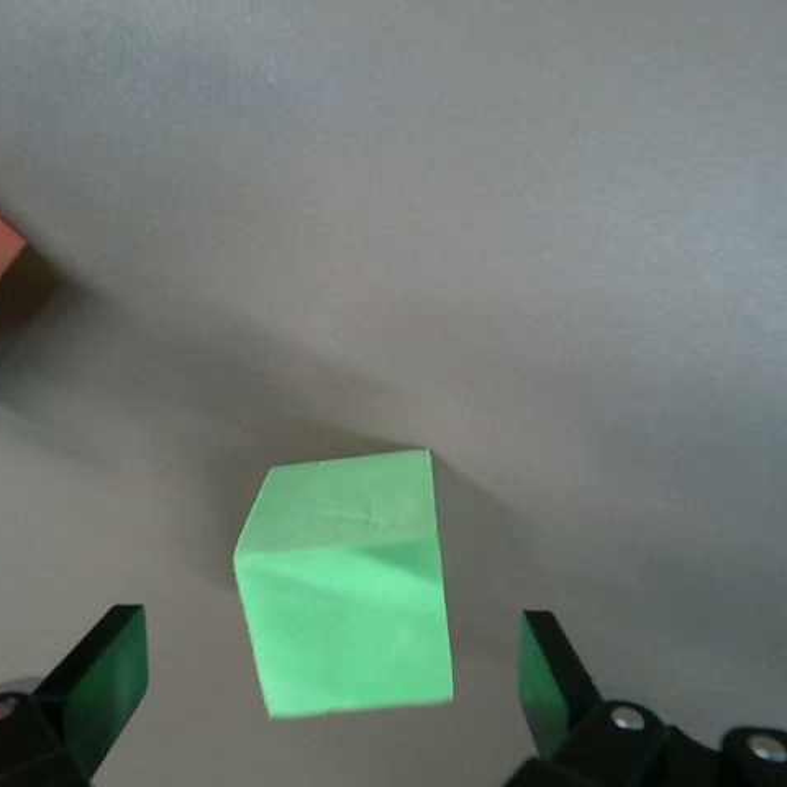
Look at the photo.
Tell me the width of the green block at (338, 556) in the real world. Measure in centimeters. 5.5 centimeters
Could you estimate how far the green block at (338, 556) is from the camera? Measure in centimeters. 16.9 centimeters
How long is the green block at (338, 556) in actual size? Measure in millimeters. 80 millimeters
